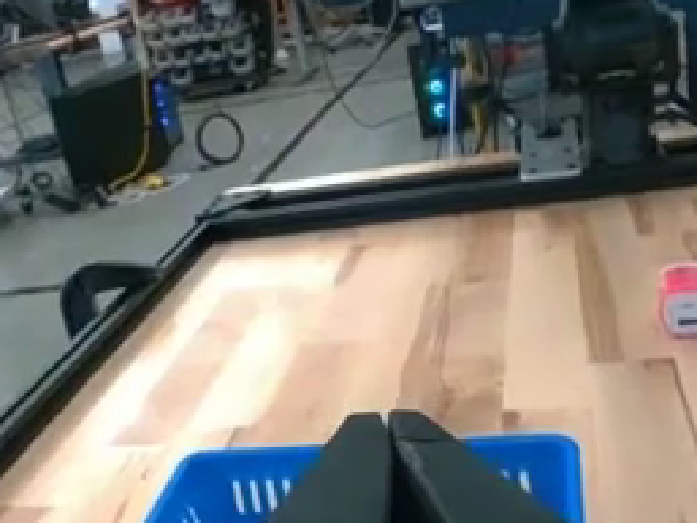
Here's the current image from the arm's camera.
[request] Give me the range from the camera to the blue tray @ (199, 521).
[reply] roughly 34.1cm
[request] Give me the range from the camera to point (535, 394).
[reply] roughly 45.8cm
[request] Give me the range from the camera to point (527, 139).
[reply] roughly 79.8cm
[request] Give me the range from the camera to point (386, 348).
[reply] roughly 54.1cm
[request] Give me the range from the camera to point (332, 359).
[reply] roughly 53.8cm
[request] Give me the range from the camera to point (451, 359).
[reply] roughly 51.0cm
